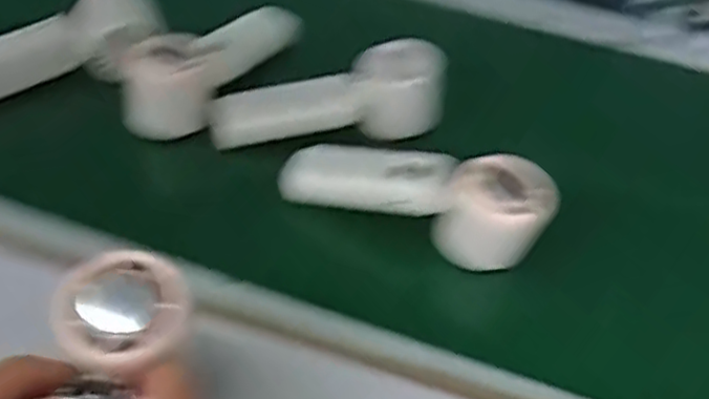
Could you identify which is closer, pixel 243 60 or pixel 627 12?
pixel 243 60

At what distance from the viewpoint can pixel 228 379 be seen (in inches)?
15.07

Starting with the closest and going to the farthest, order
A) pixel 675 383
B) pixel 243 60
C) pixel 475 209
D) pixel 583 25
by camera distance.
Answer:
1. pixel 475 209
2. pixel 675 383
3. pixel 243 60
4. pixel 583 25

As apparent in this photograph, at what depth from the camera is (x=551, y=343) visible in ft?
1.665

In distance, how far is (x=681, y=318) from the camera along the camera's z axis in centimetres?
50.8

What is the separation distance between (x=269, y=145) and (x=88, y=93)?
158 millimetres

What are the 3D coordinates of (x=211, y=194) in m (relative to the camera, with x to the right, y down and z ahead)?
(-0.118, -0.004, 0.609)

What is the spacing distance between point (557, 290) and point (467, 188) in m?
0.103

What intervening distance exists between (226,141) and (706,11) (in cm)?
52.0

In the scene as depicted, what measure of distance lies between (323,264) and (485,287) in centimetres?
14.2

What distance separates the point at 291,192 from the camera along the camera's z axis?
49.9 cm

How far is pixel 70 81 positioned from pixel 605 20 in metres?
0.506

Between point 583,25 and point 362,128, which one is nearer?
point 362,128

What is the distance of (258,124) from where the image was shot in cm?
53.4

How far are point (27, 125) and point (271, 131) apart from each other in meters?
0.207

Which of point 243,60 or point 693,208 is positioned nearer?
point 693,208

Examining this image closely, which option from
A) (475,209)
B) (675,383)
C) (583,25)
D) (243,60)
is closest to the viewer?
(475,209)

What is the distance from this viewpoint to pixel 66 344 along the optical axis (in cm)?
33.3

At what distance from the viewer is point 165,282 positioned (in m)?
0.348

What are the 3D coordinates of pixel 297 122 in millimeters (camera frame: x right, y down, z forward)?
(-42, -57, 543)

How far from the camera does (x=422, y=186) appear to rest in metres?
0.471

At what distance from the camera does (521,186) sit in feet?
1.499

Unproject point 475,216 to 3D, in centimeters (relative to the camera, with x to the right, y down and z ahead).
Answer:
(7.6, 1.1, 46.3)
